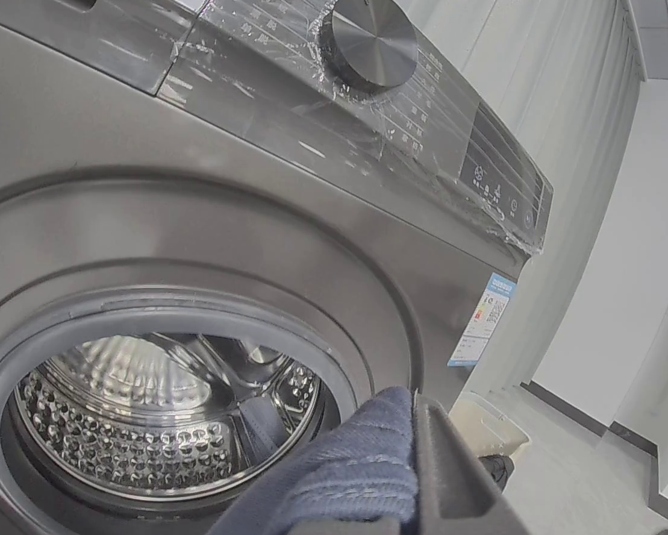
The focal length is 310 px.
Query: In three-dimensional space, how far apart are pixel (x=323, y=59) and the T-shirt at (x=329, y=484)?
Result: 17.2 cm.
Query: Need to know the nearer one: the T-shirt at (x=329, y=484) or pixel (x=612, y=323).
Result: The T-shirt at (x=329, y=484).
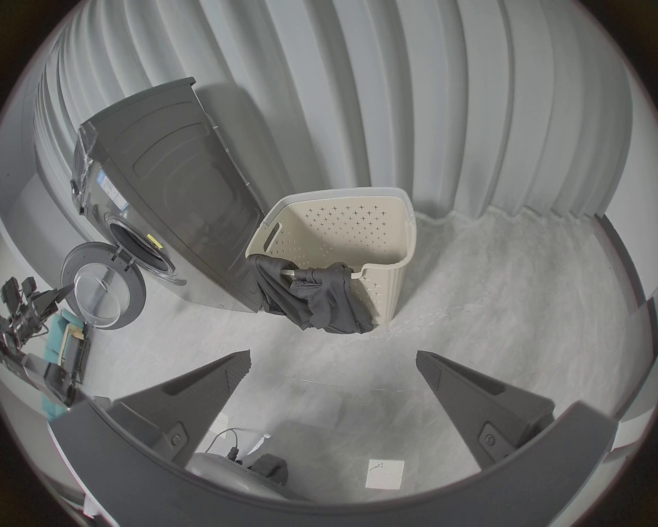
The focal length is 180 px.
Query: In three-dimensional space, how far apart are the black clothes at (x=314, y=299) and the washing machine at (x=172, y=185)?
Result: 48.0 cm.
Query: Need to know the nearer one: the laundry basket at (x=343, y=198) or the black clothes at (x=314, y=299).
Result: The black clothes.
